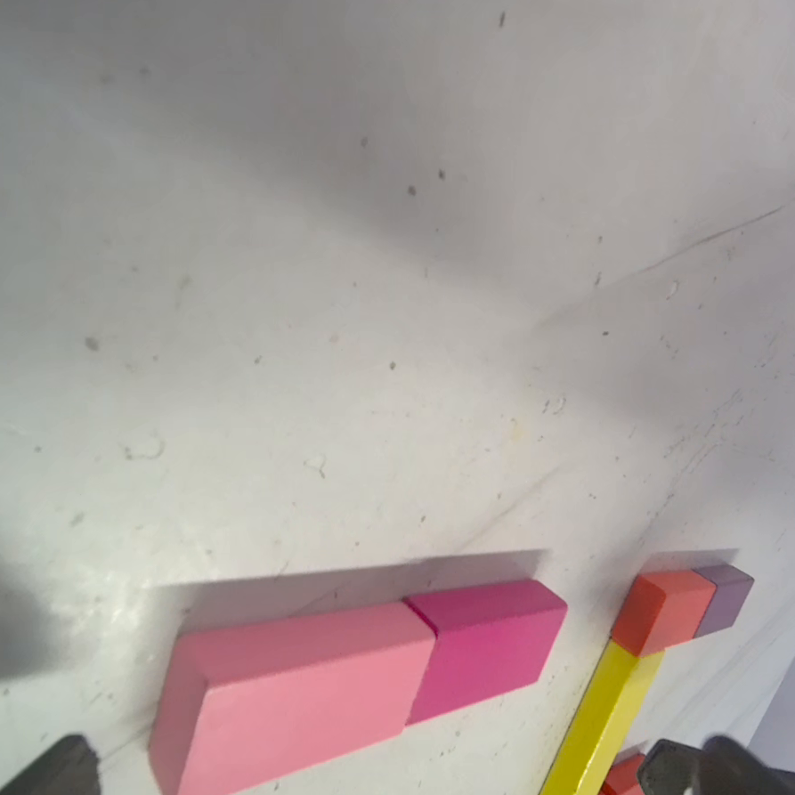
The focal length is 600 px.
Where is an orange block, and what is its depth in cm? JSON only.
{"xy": [669, 599], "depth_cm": 24.8}
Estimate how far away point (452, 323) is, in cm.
13.1
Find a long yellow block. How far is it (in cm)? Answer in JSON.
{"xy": [621, 680], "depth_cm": 25.7}
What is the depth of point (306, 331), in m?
0.11
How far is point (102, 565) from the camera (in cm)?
10.3
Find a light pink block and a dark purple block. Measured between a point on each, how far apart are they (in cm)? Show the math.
Light pink block: at (295, 692), depth ≈ 12.2 cm
Dark purple block: at (728, 580), depth ≈ 30.3 cm
Gap in the image plane ≈ 18.8 cm
Depth gap = 30.3 - 12.2 = 18.1 cm
Distance = √(gap in the image plane² + depth gap²) = √(18.8² + 18.1²) = 26.1 cm
